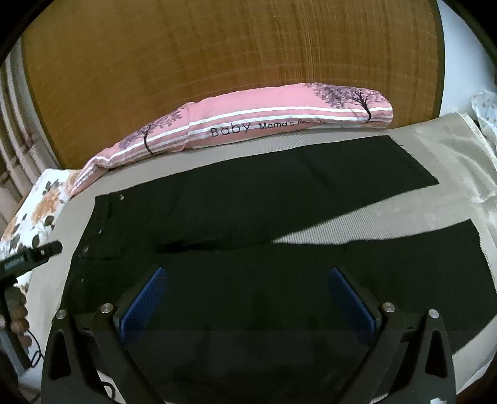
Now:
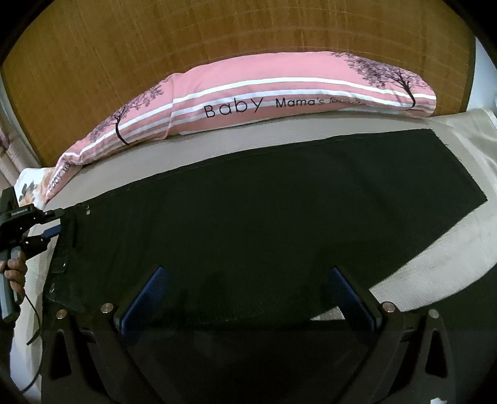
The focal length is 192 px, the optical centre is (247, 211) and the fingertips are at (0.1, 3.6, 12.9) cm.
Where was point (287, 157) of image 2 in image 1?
[265, 160]
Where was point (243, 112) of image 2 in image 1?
[237, 133]
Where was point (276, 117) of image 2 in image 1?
[262, 135]
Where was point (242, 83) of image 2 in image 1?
[237, 112]
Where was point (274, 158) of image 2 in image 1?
[254, 163]
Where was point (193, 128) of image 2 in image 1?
[203, 143]
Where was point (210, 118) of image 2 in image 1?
[215, 137]
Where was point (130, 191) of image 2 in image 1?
[151, 186]
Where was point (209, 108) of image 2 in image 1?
[214, 130]
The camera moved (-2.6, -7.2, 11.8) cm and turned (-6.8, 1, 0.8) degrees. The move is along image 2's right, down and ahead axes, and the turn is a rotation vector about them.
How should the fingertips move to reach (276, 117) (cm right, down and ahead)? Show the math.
Same point in image 1: (262, 135)
Lens distortion: too large to triangulate
Depth by eye ≈ 29.0 cm
Right of the camera ≈ 5.0 cm
Down from the camera ≈ -15.7 cm
From the fingertips = (right, down, depth) − fingertips = (5.0, -15.7, 29.0) − (0.1, 3.6, 12.9) = (4.9, -19.3, 16.1) cm
Between the fingers? no
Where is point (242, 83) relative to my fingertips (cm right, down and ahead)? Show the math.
Same point in image 1: (237, 112)
Lens distortion: too large to triangulate
Depth by eye ≈ 25.3 cm
Right of the camera ≈ -0.7 cm
Down from the camera ≈ -20.0 cm
From the fingertips = (right, down, depth) − fingertips = (-0.7, -20.0, 25.3) − (0.1, 3.6, 12.9) = (-0.8, -23.6, 12.4) cm
Between the fingers? no
